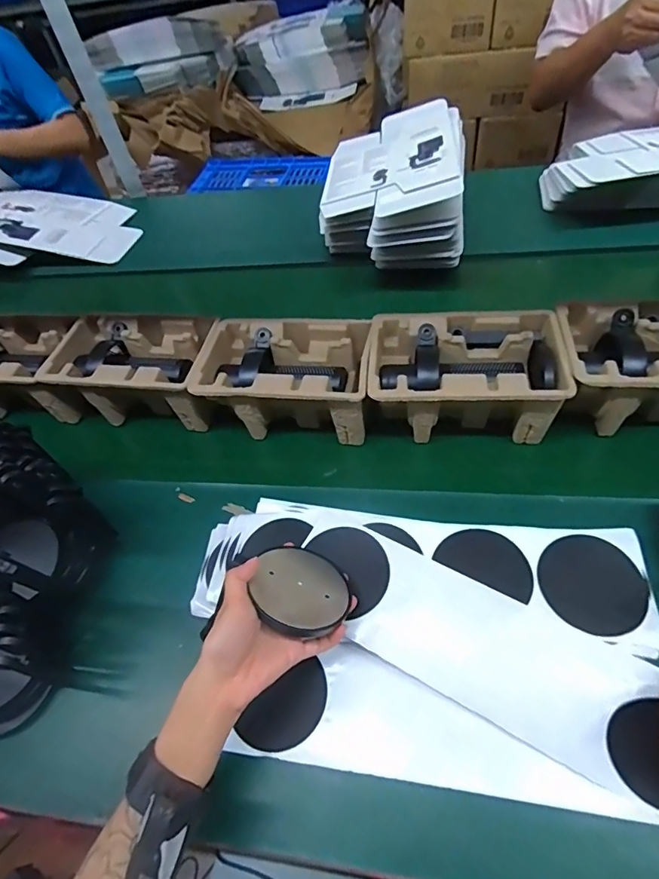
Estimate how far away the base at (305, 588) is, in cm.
43.9
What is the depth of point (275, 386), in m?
0.577
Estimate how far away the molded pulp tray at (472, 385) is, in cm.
58.6
